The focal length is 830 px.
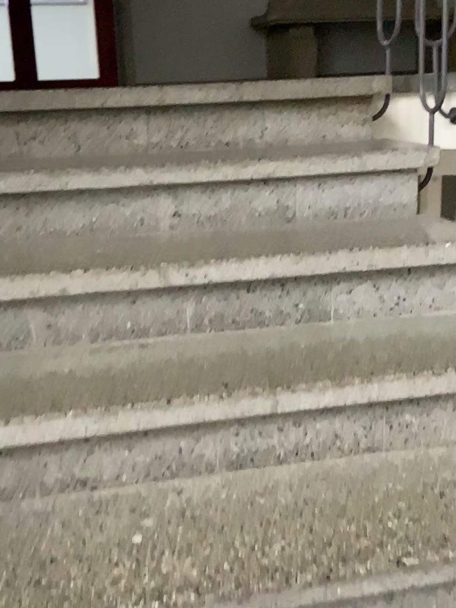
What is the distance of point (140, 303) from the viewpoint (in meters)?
1.63

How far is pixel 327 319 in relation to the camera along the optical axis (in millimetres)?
1719

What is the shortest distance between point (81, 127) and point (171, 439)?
1.04 m

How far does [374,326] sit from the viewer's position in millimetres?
1702

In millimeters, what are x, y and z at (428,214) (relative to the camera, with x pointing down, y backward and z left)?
(-211, -1948, -471)

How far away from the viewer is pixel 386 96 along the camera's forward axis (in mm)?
2191

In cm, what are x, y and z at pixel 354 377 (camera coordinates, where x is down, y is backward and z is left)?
(13, -147, -22)

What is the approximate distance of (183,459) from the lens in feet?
4.63

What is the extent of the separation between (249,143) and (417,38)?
0.49m

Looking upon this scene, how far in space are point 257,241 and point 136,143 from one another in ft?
1.64

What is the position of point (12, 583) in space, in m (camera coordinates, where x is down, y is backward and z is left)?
(0.39, -1.15, 0.30)

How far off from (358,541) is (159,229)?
863mm

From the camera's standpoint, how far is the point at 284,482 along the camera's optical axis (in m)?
1.43

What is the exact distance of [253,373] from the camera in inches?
59.1

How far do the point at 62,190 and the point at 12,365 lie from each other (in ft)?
1.54

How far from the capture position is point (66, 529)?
1304 millimetres

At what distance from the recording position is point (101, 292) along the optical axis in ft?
5.25
